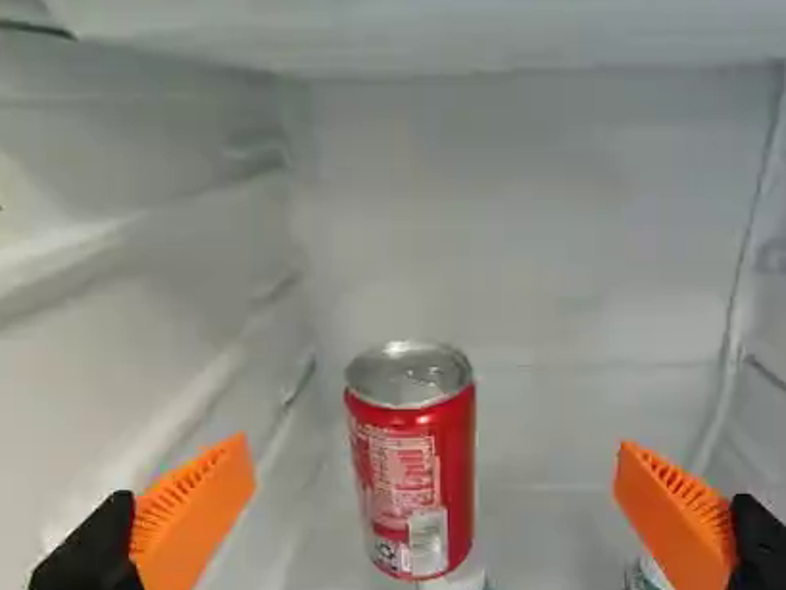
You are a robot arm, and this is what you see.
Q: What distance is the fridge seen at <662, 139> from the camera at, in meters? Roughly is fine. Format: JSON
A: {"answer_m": 0.34}
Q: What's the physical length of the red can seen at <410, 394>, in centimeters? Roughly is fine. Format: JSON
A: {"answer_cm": 11}
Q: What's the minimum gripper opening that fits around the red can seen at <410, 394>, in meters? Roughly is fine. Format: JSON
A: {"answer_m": 0.05}
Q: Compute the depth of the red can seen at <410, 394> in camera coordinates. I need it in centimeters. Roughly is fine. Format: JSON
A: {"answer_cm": 18}
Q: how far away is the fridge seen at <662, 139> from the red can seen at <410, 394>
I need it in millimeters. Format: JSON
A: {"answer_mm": 296}
